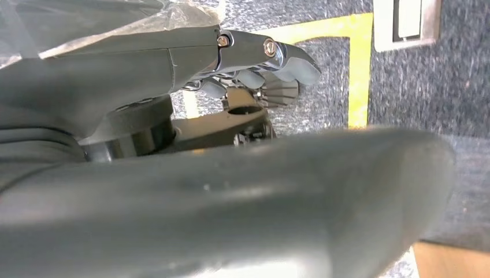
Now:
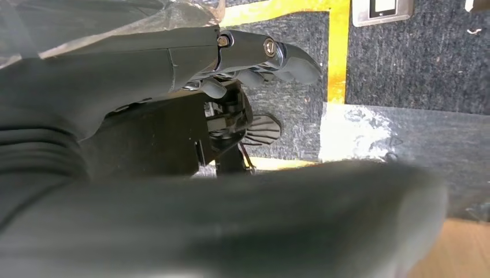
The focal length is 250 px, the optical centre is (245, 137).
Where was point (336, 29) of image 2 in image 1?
[357, 54]
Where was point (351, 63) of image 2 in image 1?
[373, 87]
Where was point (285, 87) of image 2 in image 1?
[304, 111]
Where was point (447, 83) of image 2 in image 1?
[478, 108]
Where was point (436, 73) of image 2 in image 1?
[466, 97]
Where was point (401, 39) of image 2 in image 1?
[426, 63]
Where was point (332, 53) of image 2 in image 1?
[353, 77]
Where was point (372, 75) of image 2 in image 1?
[396, 100]
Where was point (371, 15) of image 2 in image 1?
[395, 40]
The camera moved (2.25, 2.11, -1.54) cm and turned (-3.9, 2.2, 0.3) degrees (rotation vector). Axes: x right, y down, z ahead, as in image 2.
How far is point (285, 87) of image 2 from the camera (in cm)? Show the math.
Same point in image 1: (304, 111)
Lens distortion: small
Without the rotation = (304, 111) rotated by (3.9, -2.2, -0.3) degrees = (294, 94)
Parallax in x = 294 - 285 = 9 px, too small to triangulate
Depth ≈ 67.5 cm
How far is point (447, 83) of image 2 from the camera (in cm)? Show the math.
Same point in image 1: (478, 108)
Lens distortion: small
Without the rotation = (478, 108) rotated by (3.9, -2.2, -0.3) degrees = (463, 91)
Parallax in x = 463 - 447 = 16 px
Pixels from centre = 463 - 245 = 218 px
Depth = (focal length * move right - pixels from centre * move ahead) / parallax = (250 * 2.25 - 218 * (-1.54)) / 16 = (562.5 - (-335.72)) / 16 = 898.22 / 16 = 56.1 cm
